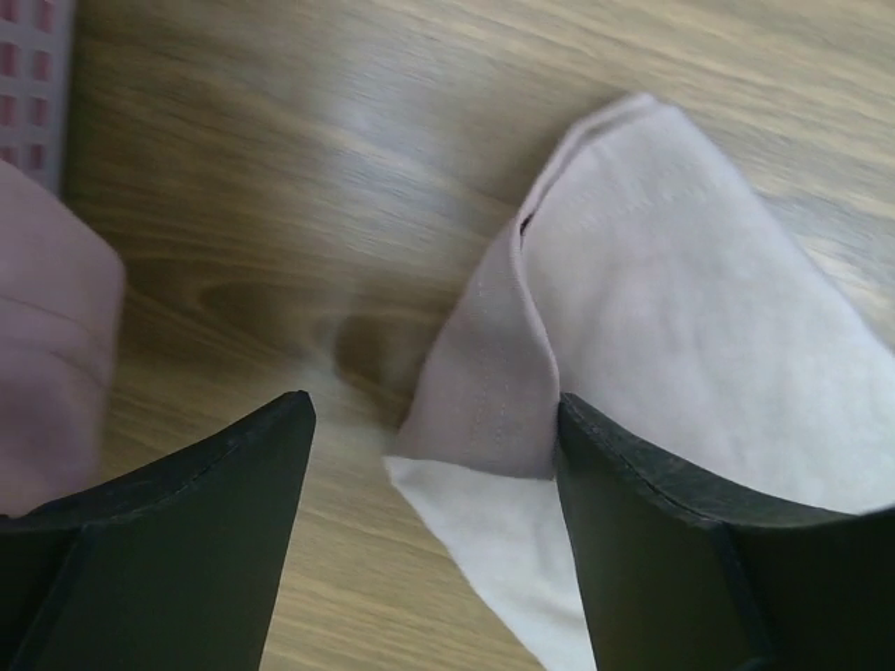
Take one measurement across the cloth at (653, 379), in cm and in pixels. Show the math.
True size ≈ 13.9 cm
Edge pixels: (449, 550), (804, 255)
Size in the image = sqrt((804 - 449)^2 + (550 - 255)^2) = 462 px
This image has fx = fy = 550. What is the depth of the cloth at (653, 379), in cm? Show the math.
Distance = focal length * true size / size in the image = 550 * 13.9 / 462 = 16.5 cm
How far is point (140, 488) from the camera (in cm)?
8.4
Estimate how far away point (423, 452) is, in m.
0.168
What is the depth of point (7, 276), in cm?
8.2
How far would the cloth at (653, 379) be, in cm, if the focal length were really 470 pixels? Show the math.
Distance = focal length * true size / size in the image = 470 * 13.9 / 462 = 14.1 cm
